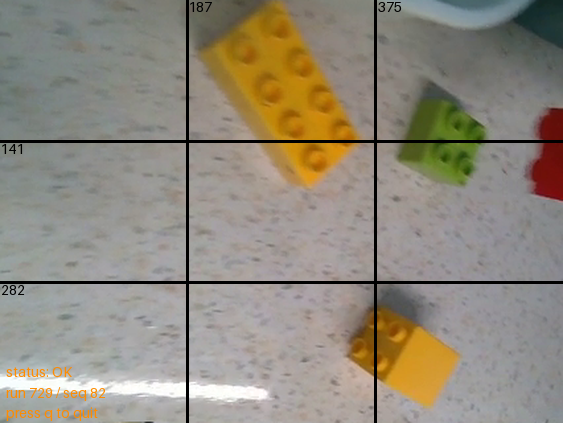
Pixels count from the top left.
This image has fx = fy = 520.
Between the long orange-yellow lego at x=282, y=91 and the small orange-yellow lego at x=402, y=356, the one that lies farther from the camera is the small orange-yellow lego.
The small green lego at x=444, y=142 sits 24 centimetres from the camera.
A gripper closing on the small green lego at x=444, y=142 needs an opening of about 4 centimetres.
